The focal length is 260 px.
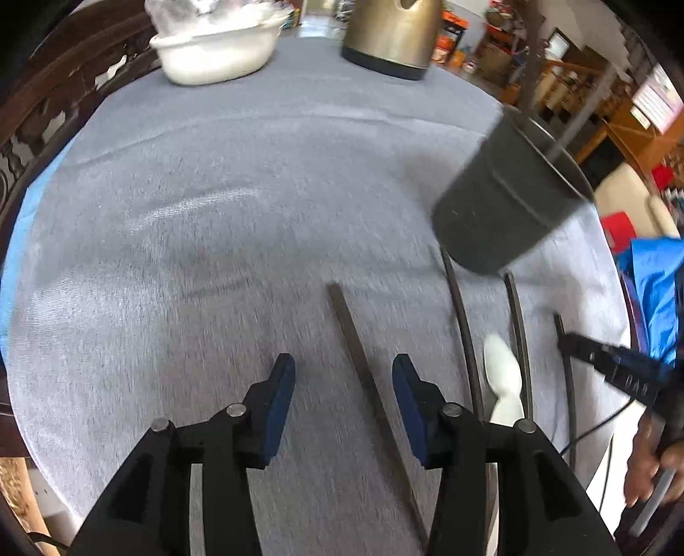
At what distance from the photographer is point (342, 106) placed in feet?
0.759

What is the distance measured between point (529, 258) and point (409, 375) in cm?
19.8

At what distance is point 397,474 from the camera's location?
0.117 metres

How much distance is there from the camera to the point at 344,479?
0.112 metres

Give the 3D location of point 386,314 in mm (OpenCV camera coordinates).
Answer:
(27, 12, 151)

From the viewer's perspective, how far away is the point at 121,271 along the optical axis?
4.86 inches

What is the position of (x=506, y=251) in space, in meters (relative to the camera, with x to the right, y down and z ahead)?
(0.112, -0.029, 0.151)

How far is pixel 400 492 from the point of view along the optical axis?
0.113 metres

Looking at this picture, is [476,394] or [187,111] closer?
[476,394]

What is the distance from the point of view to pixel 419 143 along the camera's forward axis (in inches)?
9.09

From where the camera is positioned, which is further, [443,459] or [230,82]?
[230,82]

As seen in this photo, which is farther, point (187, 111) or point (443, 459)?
point (187, 111)

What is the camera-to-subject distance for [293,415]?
120 millimetres

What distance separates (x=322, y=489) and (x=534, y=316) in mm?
206

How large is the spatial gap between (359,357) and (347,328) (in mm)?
17

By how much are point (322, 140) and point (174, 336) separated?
189mm

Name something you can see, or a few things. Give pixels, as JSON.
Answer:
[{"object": "white bowl", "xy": [218, 51]}, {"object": "brass-coloured kettle", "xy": [391, 38]}]

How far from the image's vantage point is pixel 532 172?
102 mm
